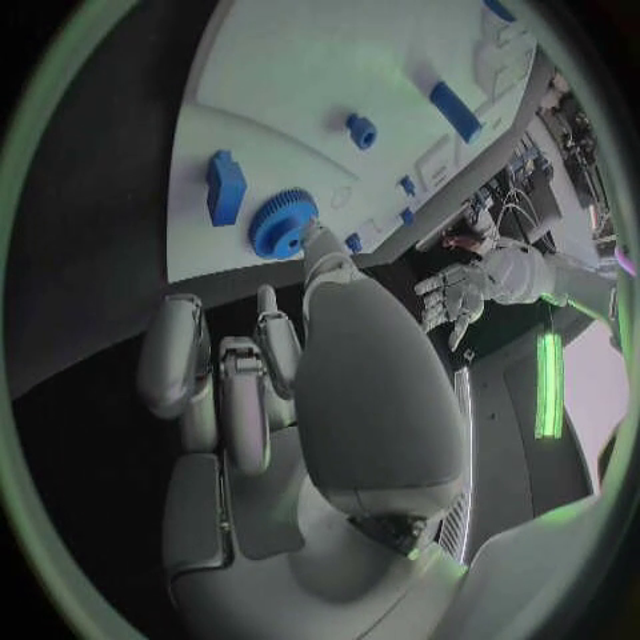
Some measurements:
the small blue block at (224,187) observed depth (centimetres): 6.4
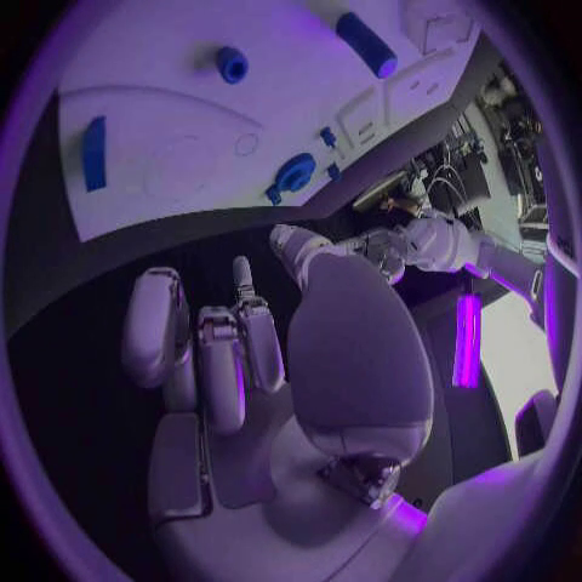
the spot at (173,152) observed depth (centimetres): 8.6
